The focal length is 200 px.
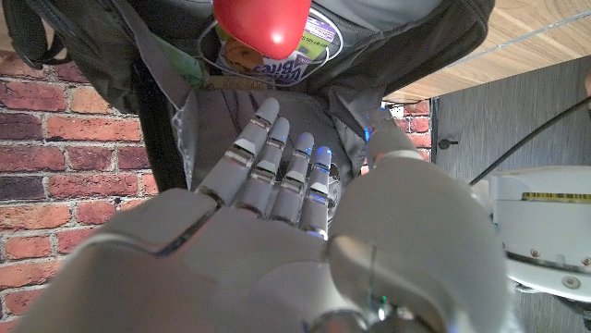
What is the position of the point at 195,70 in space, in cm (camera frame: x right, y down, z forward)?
(-13.9, -12.7, 27.4)

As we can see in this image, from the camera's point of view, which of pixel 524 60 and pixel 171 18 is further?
pixel 524 60

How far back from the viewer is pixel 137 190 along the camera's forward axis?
58.7 cm

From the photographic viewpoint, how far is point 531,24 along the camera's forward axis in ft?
1.152

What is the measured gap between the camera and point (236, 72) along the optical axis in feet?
1.068

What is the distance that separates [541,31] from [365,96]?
389 millimetres

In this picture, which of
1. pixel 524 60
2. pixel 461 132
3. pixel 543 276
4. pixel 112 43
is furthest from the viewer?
pixel 461 132

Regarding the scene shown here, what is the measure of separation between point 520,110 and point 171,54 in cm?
199.7

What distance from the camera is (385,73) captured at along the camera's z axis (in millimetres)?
252

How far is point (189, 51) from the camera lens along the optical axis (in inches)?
10.29

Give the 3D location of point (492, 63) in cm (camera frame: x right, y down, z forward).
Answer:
(46.6, -24.5, 49.4)

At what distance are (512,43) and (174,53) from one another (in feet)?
1.982

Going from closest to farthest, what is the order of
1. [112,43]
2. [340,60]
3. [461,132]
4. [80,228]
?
1. [112,43]
2. [340,60]
3. [80,228]
4. [461,132]

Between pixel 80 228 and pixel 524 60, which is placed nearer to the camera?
pixel 524 60

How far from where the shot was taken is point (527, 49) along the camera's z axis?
0.430m

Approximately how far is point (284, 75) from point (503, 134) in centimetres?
182.3

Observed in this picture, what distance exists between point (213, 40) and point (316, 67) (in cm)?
15.6

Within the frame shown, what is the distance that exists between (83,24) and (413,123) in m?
1.060

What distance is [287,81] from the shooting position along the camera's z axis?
0.355 meters

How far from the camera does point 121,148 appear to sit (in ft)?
1.870

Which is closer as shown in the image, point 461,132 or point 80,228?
point 80,228

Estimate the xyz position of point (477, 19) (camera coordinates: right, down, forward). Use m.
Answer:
(0.115, -0.091, 0.132)

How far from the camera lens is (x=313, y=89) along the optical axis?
1.202ft
